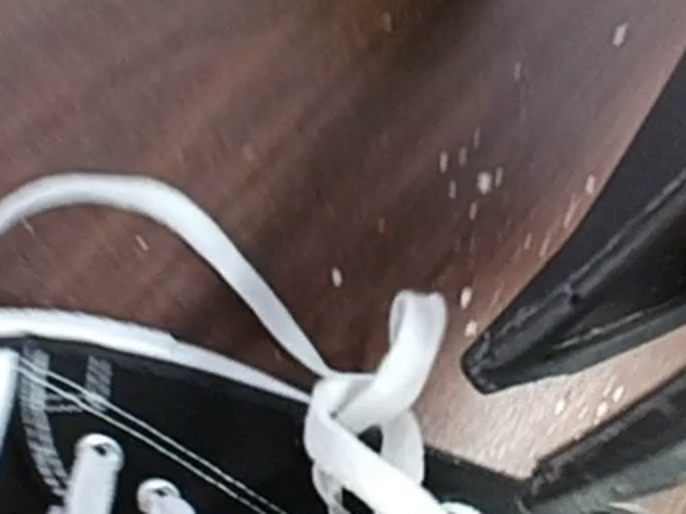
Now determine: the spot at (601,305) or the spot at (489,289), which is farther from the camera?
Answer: the spot at (489,289)
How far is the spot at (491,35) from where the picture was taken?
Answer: ~0.238 metres
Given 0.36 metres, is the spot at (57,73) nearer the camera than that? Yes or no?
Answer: yes
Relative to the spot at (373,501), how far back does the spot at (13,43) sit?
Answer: ~0.073 metres
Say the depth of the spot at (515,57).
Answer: ~0.238 metres
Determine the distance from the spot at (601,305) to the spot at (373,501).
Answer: ~0.054 metres
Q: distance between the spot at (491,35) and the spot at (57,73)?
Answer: ~0.154 metres
